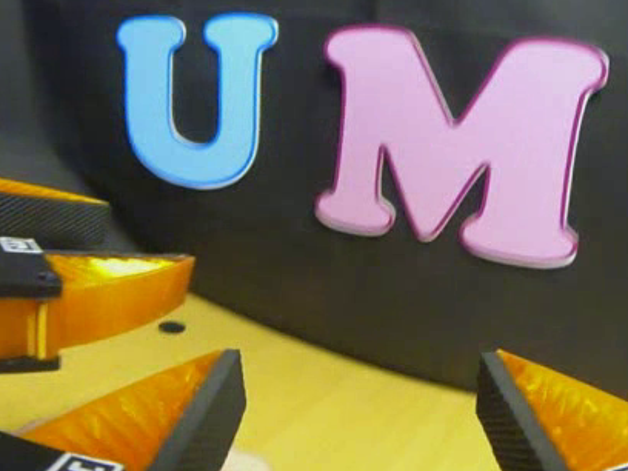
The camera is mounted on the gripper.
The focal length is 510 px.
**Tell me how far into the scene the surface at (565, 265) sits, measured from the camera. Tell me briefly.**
The surface at (565, 265) lies at roughly 57.0 centimeters from the camera.

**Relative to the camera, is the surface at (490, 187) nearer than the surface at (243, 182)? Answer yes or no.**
Yes.

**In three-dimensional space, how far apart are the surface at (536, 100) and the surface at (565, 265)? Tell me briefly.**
The distance from the surface at (536, 100) to the surface at (565, 265) is 24.0 centimeters.

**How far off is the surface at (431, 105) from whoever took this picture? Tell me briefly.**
Relative to the camera, the surface at (431, 105) sits at a depth of 57.8 centimeters.

